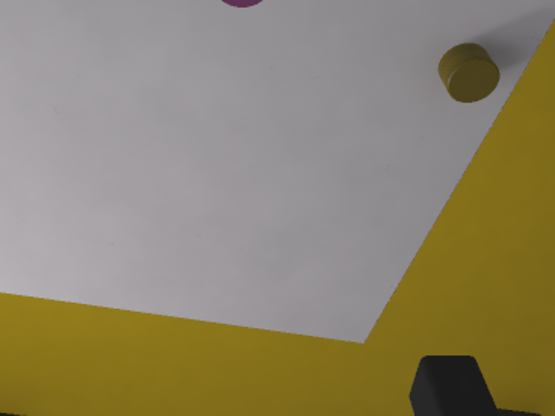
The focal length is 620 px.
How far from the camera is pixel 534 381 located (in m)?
2.232

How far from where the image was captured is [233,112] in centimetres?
47.6

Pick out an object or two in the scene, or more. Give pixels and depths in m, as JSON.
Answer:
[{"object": "cylinder", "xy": [468, 73], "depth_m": 0.439}]

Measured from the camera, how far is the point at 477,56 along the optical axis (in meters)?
0.435

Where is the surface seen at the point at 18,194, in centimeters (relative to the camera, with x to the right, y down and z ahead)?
(-22.2, -1.2, 51.6)

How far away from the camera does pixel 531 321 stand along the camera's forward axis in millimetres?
2007

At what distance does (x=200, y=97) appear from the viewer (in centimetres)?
46.5

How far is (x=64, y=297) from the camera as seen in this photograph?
608mm

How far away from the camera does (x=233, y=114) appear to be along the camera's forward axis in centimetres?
47.7

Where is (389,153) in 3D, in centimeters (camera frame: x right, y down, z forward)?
(9.0, -4.5, 51.4)

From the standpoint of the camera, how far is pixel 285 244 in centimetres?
57.7
